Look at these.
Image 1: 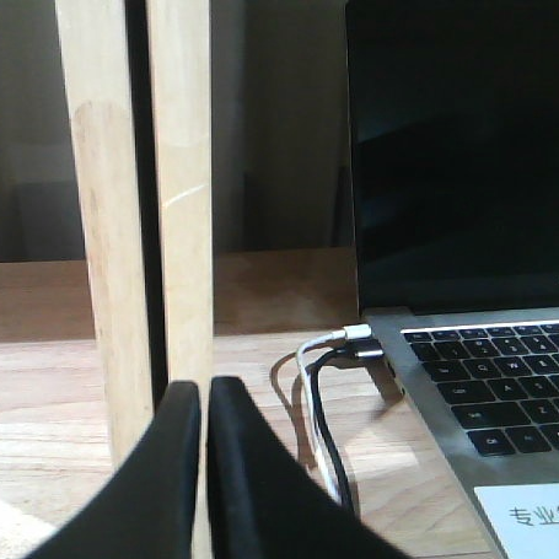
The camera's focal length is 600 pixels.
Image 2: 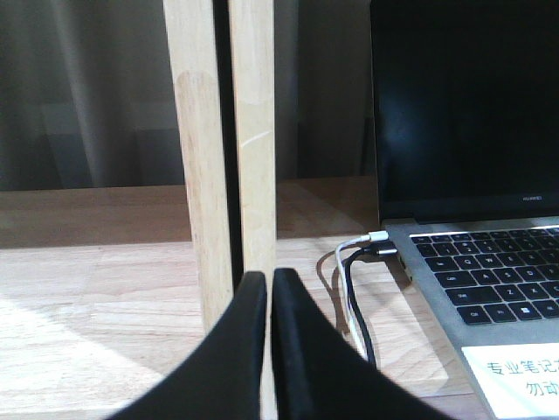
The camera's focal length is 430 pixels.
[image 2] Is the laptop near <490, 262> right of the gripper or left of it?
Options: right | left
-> right
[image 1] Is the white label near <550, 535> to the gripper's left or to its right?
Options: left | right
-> right
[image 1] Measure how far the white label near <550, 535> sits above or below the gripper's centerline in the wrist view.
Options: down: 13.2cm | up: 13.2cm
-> down: 13.2cm
